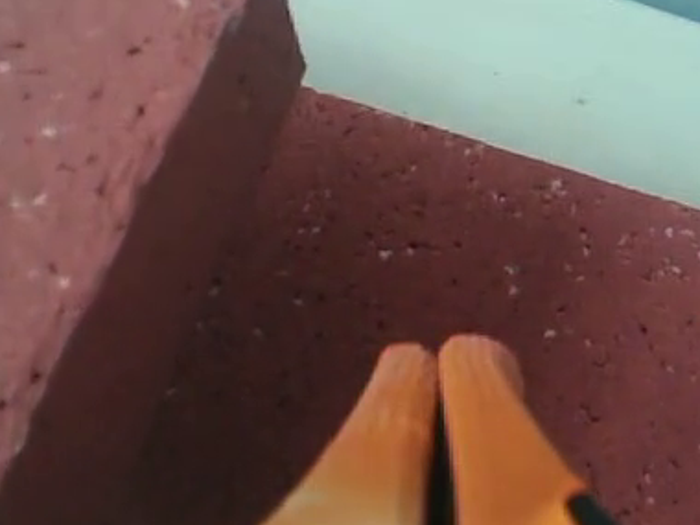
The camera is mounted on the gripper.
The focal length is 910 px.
Prompt: Gripper needs to face the laid brick at 83,61. What's the shift across and up/down (centimetres)?
Response: left 4.7 centimeters, then up 4.3 centimeters

Prompt: how far ahead of the gripper tips is the laid brick at 83,61 along its axis
Measure in centimetres.
Response: 1.6 centimeters

